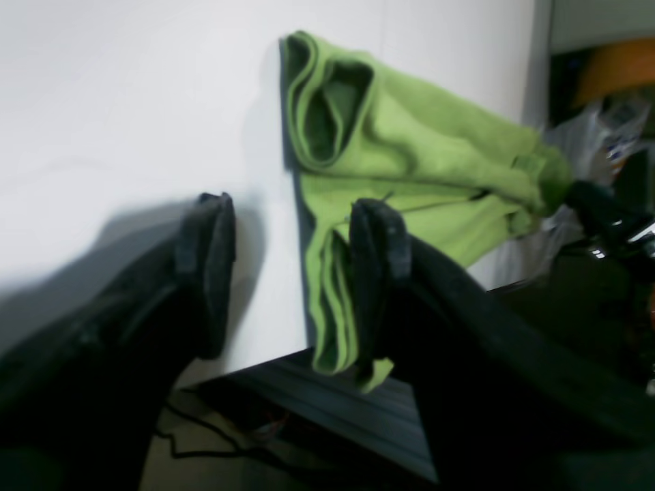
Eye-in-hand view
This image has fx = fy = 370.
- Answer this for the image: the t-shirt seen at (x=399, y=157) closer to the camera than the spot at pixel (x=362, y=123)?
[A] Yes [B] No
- B
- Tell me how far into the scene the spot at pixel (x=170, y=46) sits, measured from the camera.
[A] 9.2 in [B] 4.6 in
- B
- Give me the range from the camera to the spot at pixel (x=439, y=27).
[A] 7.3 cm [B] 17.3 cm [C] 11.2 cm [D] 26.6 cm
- D
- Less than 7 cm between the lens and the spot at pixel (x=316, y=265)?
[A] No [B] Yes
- A
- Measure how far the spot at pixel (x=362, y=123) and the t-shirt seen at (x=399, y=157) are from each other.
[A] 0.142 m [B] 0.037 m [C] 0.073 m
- B
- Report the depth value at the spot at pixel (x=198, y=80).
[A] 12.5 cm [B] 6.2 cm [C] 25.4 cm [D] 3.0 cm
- A
